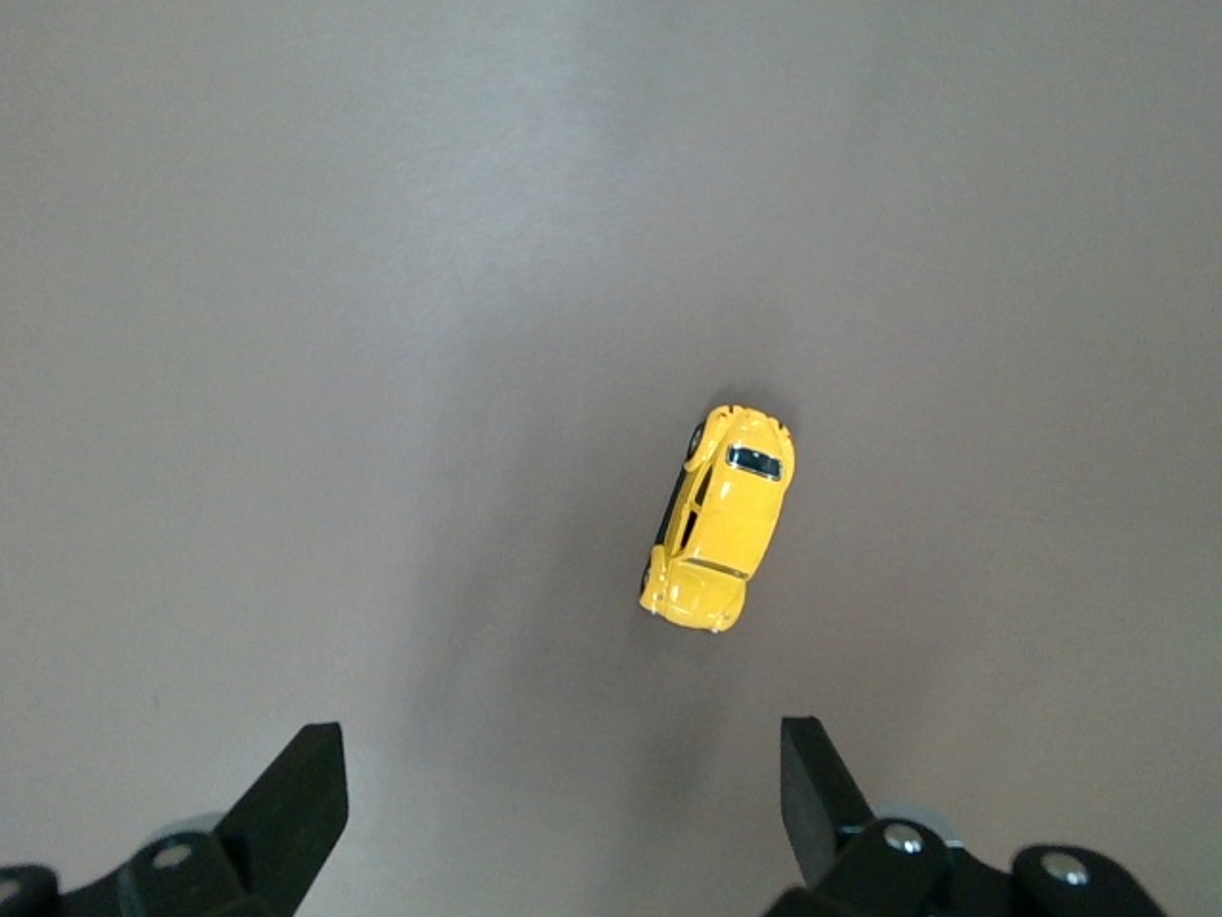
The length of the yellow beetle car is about 10.6 cm.
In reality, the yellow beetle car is 4.8 cm wide.
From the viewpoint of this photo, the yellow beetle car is 32.5 cm away.
